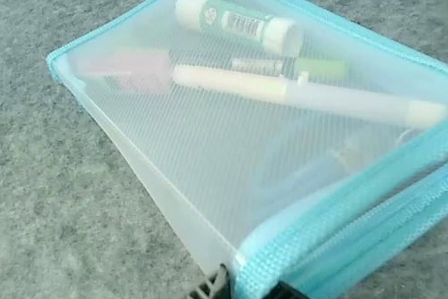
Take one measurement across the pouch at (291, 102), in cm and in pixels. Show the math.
True size ≈ 13.0 cm
Edge pixels: (157, 205), (378, 36)
Size in the image = √((378 - 157)² + (205 - 36)²) = 278 px
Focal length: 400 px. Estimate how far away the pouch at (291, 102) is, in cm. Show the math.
Depth = focal length · true size / size in the image = 400 · 13.0 / 278 = 18.7 cm
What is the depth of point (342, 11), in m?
0.212
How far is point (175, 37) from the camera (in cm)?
21.8
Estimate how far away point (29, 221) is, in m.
0.200
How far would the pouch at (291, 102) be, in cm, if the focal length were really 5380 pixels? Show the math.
Depth = focal length · true size / size in the image = 5380 · 13.0 / 278 = 251.6 cm
